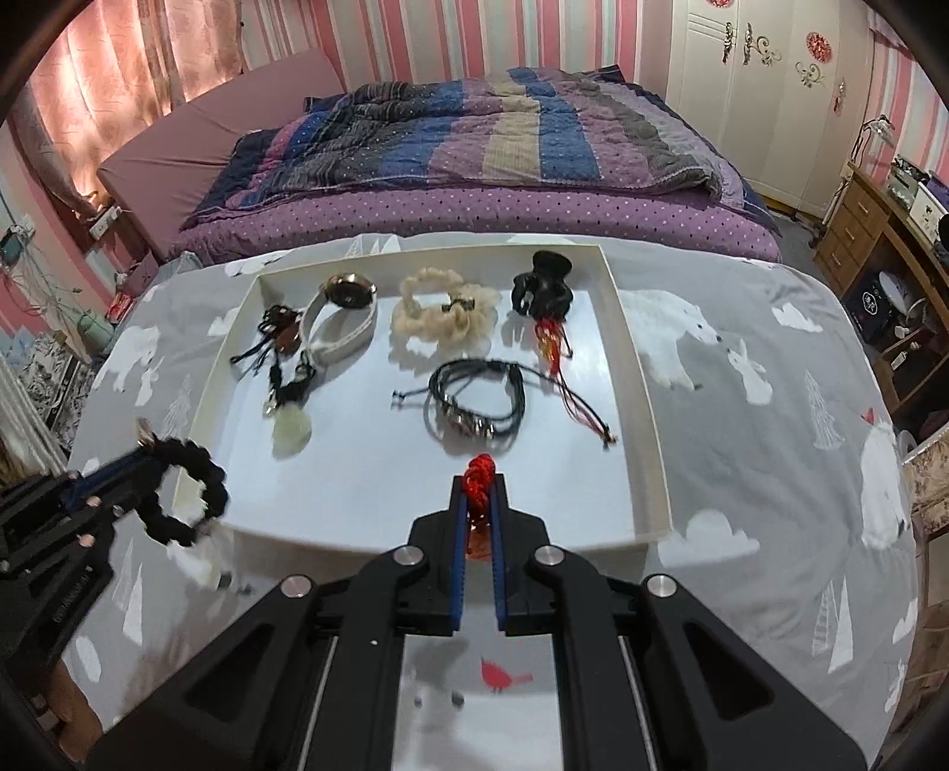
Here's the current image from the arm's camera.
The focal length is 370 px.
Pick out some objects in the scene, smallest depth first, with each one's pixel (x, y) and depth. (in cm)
1. red string bracelet: [478, 478], 11.6 cm
2. black braided bracelet: [195, 460], 12.7 cm
3. white shallow box: [370, 466], 23.4 cm
4. beige scrunchie: [470, 315], 26.7 cm
5. white wristwatch: [347, 290], 28.1 cm
6. striped quilt: [521, 127], 104.0 cm

